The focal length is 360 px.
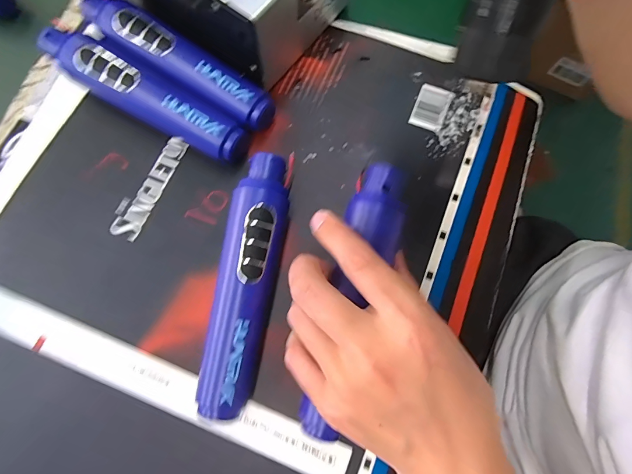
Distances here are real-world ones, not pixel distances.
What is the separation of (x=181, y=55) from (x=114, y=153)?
0.303ft

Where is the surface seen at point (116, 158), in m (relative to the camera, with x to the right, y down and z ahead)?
(-0.157, -0.062, 0.287)

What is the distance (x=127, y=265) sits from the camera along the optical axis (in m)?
0.27

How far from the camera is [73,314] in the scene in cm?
26.1

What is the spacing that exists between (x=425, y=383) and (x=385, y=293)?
46 millimetres

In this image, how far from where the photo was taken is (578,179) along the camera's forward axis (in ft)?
2.90

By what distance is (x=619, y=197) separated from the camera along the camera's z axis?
0.88 metres

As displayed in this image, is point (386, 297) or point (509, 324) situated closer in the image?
point (386, 297)

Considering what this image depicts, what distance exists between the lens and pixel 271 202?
24.3 cm

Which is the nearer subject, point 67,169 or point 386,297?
point 386,297

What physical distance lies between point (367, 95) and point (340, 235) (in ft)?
0.52

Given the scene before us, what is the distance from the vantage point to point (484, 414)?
192 millimetres

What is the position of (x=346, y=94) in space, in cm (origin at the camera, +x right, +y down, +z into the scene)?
(2.5, -12.1, 30.5)

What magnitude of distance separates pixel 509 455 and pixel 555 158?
743 mm

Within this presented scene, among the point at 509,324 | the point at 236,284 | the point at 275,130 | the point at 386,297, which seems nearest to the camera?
the point at 386,297

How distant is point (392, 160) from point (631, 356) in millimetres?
229

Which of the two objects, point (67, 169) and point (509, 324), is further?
point (509, 324)

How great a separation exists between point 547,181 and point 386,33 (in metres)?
0.79

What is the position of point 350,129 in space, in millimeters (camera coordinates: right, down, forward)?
(29, -89, 297)

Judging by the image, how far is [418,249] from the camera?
0.858 feet

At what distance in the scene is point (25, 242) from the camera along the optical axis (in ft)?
0.88

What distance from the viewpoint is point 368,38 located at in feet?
1.04

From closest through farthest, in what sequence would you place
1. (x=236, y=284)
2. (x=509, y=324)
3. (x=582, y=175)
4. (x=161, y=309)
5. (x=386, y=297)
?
(x=386, y=297)
(x=236, y=284)
(x=161, y=309)
(x=509, y=324)
(x=582, y=175)
